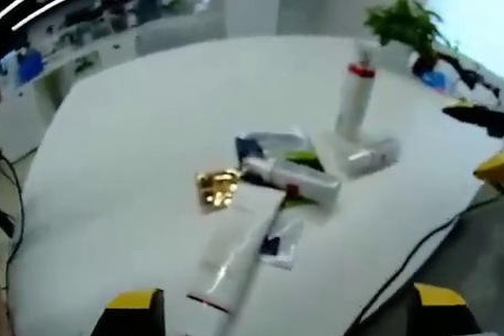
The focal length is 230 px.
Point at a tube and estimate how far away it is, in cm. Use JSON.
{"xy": [230, 256], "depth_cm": 20.6}
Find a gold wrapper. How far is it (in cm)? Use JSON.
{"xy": [217, 185], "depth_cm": 29.7}
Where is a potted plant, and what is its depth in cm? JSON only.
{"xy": [403, 25], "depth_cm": 65.9}
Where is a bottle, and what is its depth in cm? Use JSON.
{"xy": [357, 90], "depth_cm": 32.0}
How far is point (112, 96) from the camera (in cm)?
50.3
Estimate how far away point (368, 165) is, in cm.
32.7
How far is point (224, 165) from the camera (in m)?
0.327
